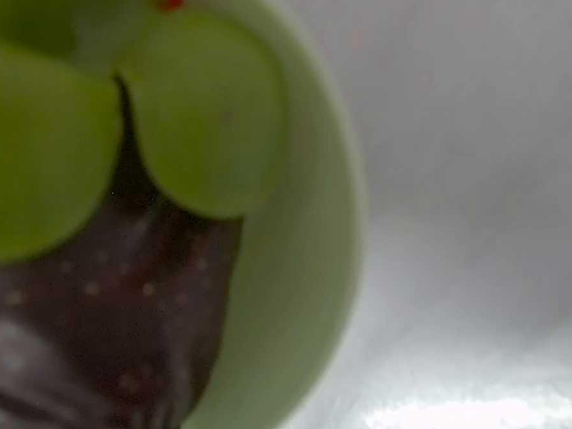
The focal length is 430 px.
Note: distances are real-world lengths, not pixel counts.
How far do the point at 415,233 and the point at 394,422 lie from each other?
0.05 meters

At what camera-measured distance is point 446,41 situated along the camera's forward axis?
0.10m

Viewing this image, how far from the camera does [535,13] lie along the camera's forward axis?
90mm

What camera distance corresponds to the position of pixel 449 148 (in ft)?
0.34

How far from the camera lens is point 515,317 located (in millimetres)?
109

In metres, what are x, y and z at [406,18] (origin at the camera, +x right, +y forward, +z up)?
(0.025, 0.100, 0.041)

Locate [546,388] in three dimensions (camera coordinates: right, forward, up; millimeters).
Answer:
(54, 110, -35)

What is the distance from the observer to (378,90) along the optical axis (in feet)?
0.35

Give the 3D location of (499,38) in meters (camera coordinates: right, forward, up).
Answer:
(0.040, 0.094, 0.033)

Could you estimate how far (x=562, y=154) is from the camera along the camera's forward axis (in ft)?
0.31

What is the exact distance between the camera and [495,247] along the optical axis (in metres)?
0.11

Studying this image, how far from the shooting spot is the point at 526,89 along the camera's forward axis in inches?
3.72

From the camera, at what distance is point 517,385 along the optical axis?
4.46 inches
